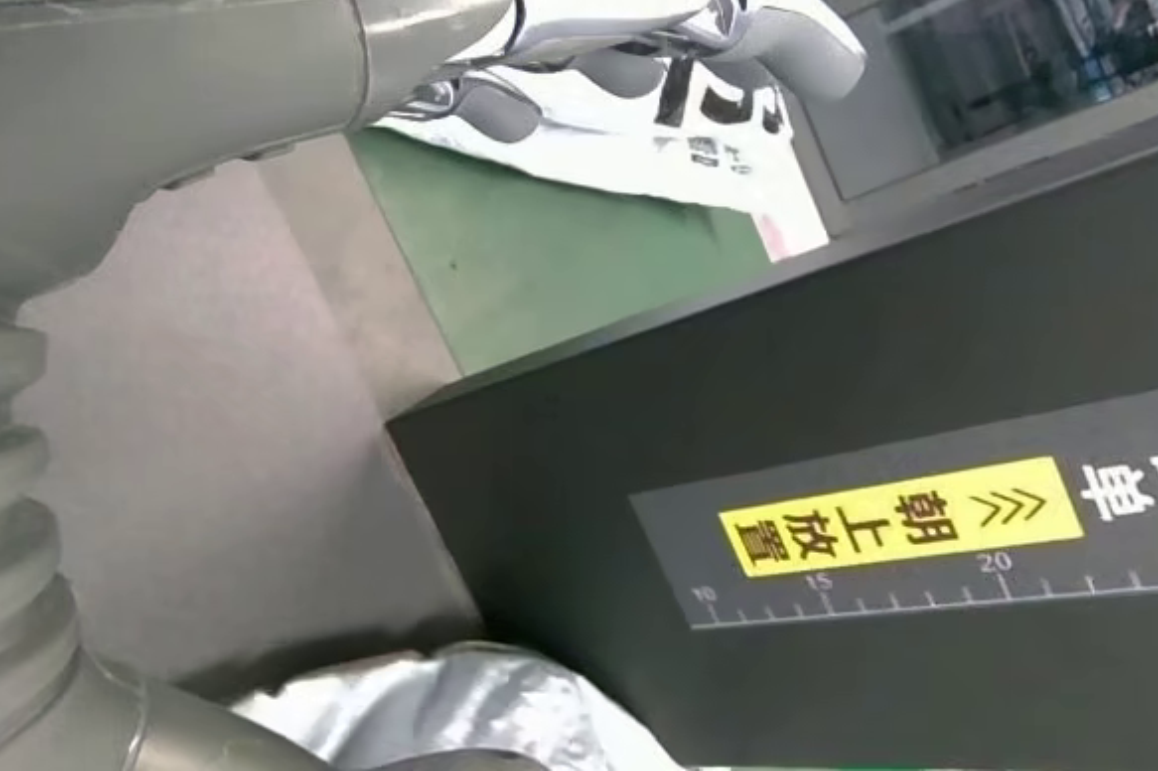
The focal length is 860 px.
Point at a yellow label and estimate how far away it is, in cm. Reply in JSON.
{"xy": [990, 507], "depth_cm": 18.4}
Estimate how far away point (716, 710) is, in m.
0.242
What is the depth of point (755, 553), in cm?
21.8
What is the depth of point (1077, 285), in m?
0.162
